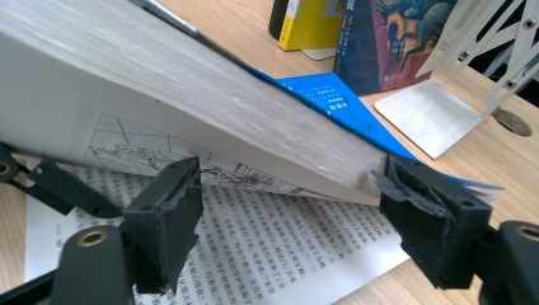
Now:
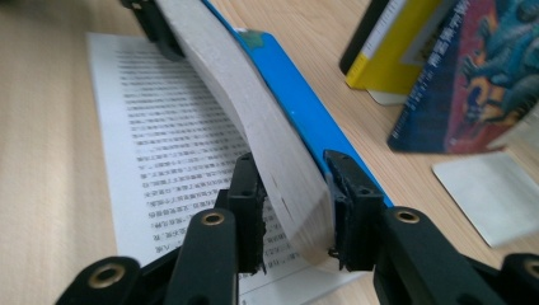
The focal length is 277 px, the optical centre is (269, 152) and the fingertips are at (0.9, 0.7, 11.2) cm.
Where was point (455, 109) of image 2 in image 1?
[380, 48]
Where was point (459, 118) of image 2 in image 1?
[386, 56]
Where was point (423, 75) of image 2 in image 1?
[345, 21]
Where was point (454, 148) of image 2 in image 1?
[389, 84]
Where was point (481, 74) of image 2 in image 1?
[394, 10]
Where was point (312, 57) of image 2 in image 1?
[241, 29]
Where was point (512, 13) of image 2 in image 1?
out of view
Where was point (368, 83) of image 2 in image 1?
[299, 43]
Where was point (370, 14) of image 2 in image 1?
out of view
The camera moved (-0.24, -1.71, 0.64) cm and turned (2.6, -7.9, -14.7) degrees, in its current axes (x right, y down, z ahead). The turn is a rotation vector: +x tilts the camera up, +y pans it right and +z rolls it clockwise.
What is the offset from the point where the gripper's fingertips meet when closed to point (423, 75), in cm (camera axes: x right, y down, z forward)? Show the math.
Same point in image 1: (345, 21)
Lens distortion: small
Corrected for the turn = (345, 21) rotated by (-2.6, 7.9, 14.7) degrees = (417, 58)
Disparity in y = 58 - 75 = -17 px
Pixels from centre = 58 - 152 = -94 px
Depth = (focal length · move down - pixels from centre · move ahead) / disparity = (277 · (-1.71) - (-94) · 0.64) / (-17) = (-473.67 - (-60.16)) / (-17) = -413.51 / (-17) = 24.3 cm
Right of the camera ≈ 13.7 cm
Down from the camera ≈ -6.8 cm
Offset = (right, down, depth) - fingertips = (13.7, -6.8, 24.3) - (0.9, 0.7, 11.2) = (12.8, -7.5, 13.1) cm
Is that point where the fingertips would close? no
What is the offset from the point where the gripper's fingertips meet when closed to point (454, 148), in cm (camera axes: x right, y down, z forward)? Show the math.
Same point in image 1: (389, 84)
Lens distortion: small
Corrected for the turn = (389, 84) rotated by (-2.6, 7.9, 14.7) degrees = (449, 132)
Disparity in y = 132 - 148 = -16 px
Pixels from centre = 132 - 152 = -20 px
Depth = (focal length · move down - pixels from centre · move ahead) / disparity = (277 · (-1.71) - (-20) · 0.64) / (-16) = (-473.67 - (-12.8)) / (-16) = -460.87 / (-16) = 28.8 cm
Right of the camera ≈ 19.4 cm
Down from the camera ≈ -0.5 cm
Offset = (right, down, depth) - fingertips = (19.4, -0.5, 28.8) - (0.9, 0.7, 11.2) = (18.5, -1.2, 17.6) cm
Is that point where the fingertips would close? no
